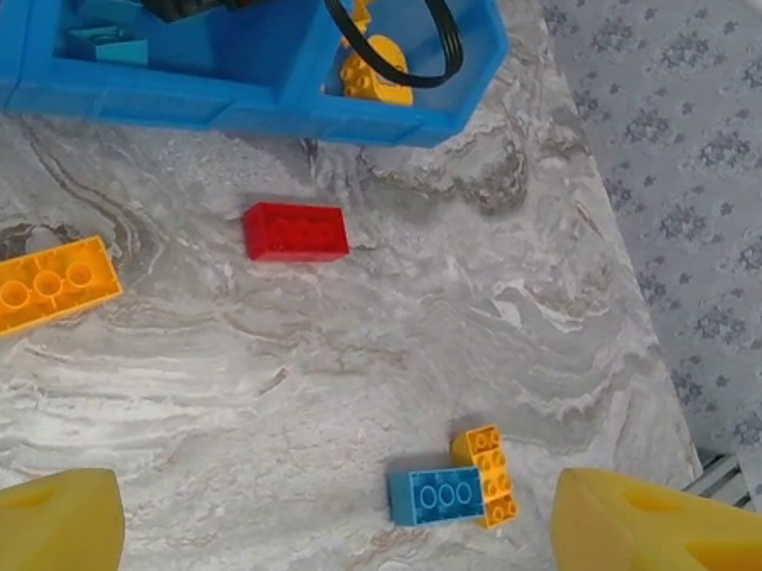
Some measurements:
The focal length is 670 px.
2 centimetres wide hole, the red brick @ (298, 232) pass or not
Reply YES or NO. NO.
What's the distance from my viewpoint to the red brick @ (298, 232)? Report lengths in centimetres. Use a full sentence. Looking through the camera, the red brick @ (298, 232) is about 40.9 centimetres away.
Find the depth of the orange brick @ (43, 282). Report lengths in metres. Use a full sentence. The orange brick @ (43, 282) has a depth from the camera of 0.309 metres.
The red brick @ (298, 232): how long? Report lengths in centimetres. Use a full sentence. Tip to tip, the red brick @ (298, 232) measures about 6.8 centimetres.
